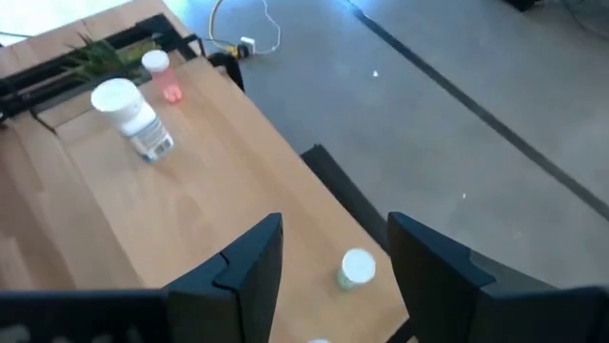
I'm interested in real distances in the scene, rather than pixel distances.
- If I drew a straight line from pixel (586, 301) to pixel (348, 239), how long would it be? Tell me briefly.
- Roughly 28.0 cm.
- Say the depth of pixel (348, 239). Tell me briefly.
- Around 31.3 cm.
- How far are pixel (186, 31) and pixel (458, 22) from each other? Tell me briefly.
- roughly 204.9 cm
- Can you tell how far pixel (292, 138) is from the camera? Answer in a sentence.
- Pixel (292, 138) sits about 157.0 cm away.
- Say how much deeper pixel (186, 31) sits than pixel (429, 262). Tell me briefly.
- Estimated 55.2 cm.
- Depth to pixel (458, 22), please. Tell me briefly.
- About 207.3 cm.
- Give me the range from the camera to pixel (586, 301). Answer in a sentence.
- I'd estimate 3.8 cm.
